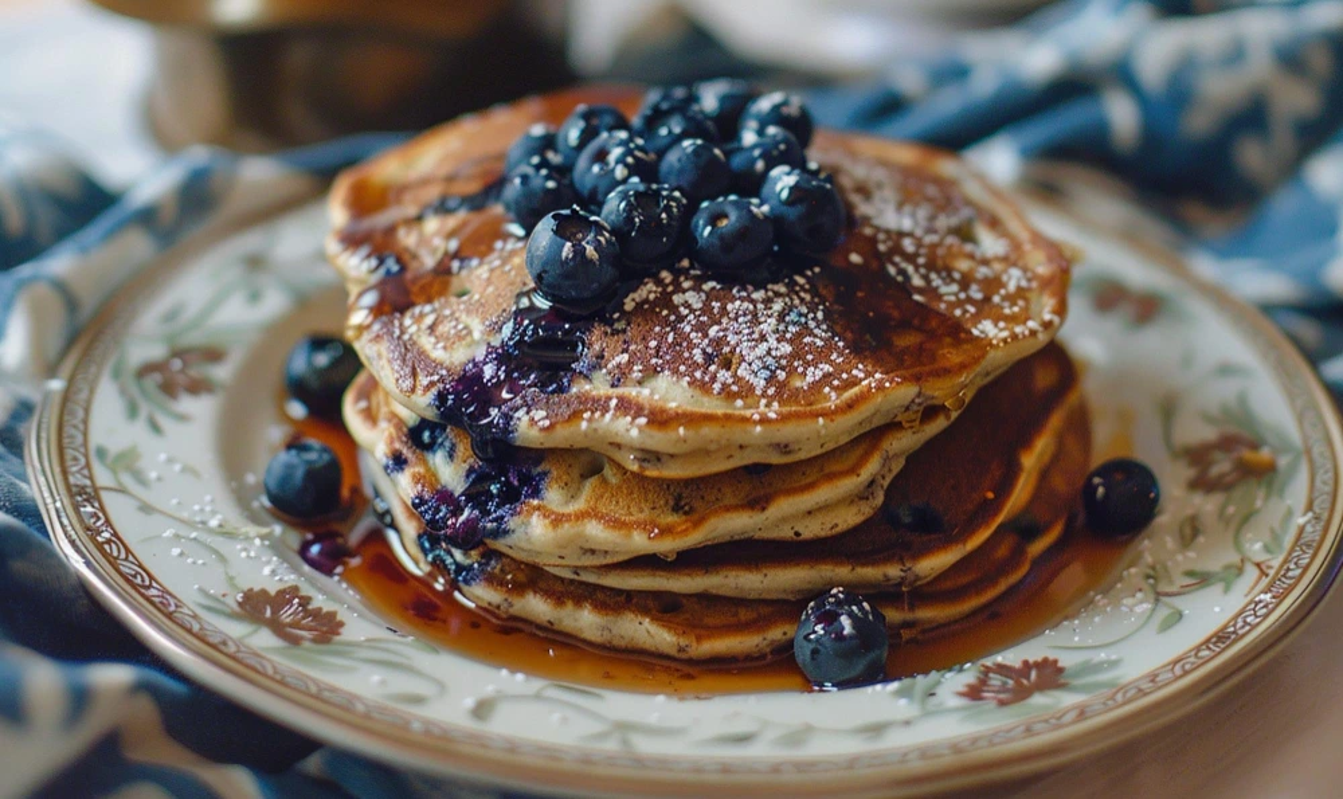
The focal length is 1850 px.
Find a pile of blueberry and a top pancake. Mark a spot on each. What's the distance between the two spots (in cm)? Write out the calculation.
Pile of blueberry: at (669, 190), depth ≈ 29.1 cm
Top pancake: at (689, 326), depth ≈ 28.6 cm
Offset in the image plane ≈ 2.2 cm
Depth offset = 29.1 - 28.6 = 0.5 cm
Distance = √(offset in the image plane² + depth offset²) = √(2.2² + 0.5²) = 2.3 cm
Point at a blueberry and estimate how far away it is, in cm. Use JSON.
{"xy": [841, 641], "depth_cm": 27.4}
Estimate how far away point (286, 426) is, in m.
0.332
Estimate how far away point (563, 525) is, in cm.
27.7
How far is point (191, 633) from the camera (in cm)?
26.4
